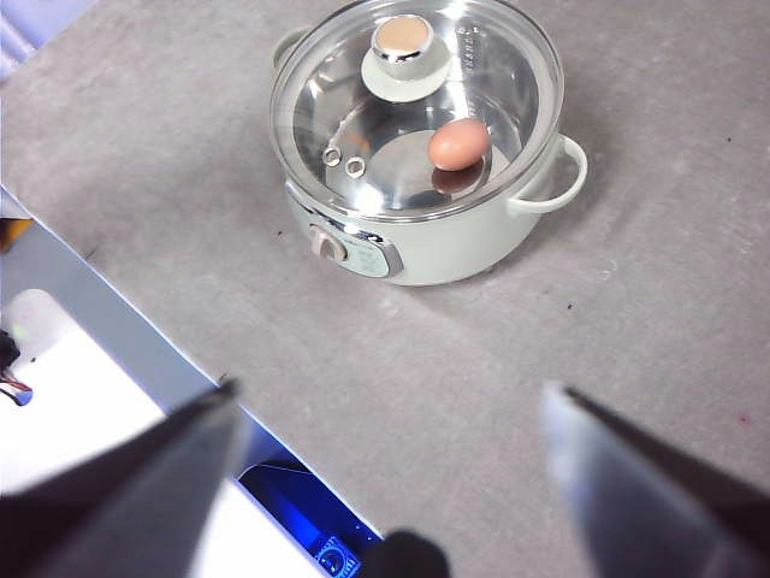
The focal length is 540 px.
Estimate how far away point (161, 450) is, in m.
0.093
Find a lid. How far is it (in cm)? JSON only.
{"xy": [351, 145], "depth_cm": 54.6}
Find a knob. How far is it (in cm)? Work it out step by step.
Location: (327, 247)
Edge pixels: (312, 237), (346, 259)
Size in pixels = sqrt((346 - 312)^2 + (259 - 237)^2) = 40 px
Actual size: about 3.5 cm
Depth = focal length * actual size / size in pixels = 540 * 3.5 / 40 = 47.2 cm
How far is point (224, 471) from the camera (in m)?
0.120
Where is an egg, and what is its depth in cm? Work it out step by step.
Location: (458, 145)
Edge pixels: (429, 159), (487, 130)
Size in pixels = sqrt((487 - 429)^2 + (159 - 130)^2) = 65 px
Actual size: about 5.3 cm
Depth = focal length * actual size / size in pixels = 540 * 5.3 / 65 = 44.0 cm
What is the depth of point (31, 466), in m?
0.499
